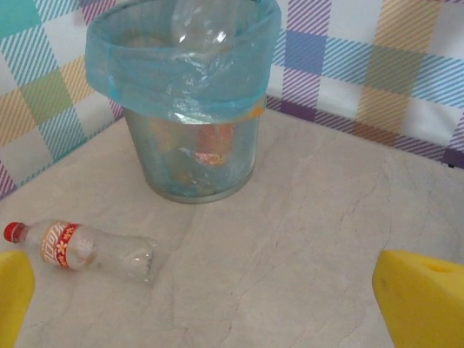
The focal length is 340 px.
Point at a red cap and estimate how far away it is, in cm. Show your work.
Pixel: (15, 228)
Endpoints: (9, 241), (17, 222)
Size in pixels = √((17 - 9)² + (241 - 222)²) = 21 px
True size ≈ 3.0 cm
Depth = focal length · true size / size in pixels = 340 · 3.0 / 21 = 48.6 cm
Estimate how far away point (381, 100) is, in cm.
68.1
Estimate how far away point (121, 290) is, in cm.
46.8
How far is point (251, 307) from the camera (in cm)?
43.5
